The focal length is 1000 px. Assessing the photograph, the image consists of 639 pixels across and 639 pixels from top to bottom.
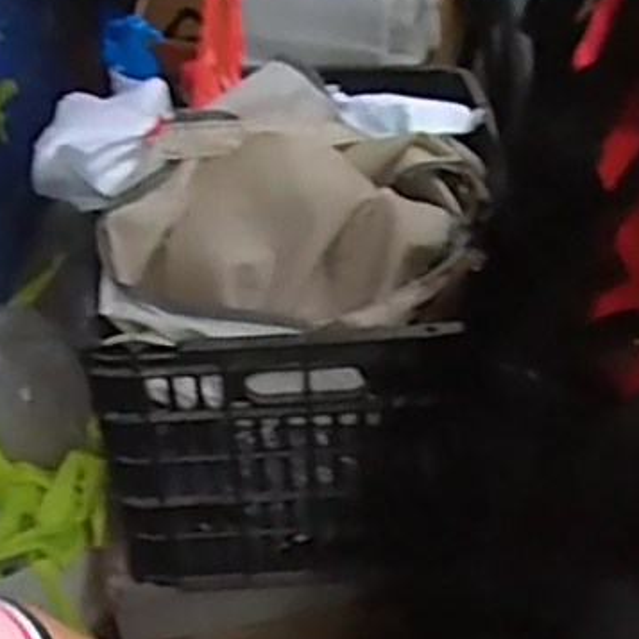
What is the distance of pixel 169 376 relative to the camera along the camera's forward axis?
738 millimetres

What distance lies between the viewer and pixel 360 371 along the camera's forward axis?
2.426 ft

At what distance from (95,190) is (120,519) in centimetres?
27.9

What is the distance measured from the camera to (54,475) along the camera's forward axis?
3.374ft

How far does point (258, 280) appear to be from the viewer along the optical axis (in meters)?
0.786

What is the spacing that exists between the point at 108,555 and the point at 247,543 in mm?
151

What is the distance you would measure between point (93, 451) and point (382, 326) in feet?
1.391

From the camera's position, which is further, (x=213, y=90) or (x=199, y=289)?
(x=213, y=90)

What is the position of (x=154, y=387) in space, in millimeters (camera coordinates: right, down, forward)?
(-122, 50, 746)

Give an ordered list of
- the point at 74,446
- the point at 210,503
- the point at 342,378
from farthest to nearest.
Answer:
the point at 74,446 > the point at 210,503 > the point at 342,378

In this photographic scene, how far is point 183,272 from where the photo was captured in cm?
79.7

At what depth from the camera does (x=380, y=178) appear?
0.838m

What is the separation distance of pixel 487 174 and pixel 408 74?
241 millimetres

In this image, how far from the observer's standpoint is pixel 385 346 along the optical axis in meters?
0.725

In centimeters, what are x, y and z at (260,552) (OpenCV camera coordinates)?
(-5.1, 20.1, 86.7)

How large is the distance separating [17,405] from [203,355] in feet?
1.446

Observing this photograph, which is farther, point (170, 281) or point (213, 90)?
point (213, 90)

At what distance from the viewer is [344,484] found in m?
0.818

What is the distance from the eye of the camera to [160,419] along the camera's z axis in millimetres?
769

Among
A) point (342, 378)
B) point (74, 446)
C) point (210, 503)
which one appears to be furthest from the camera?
point (74, 446)

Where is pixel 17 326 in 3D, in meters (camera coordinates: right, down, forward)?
(-0.328, 0.008, 1.098)

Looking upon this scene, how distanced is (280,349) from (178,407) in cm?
9.5

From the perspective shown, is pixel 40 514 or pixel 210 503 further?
pixel 40 514
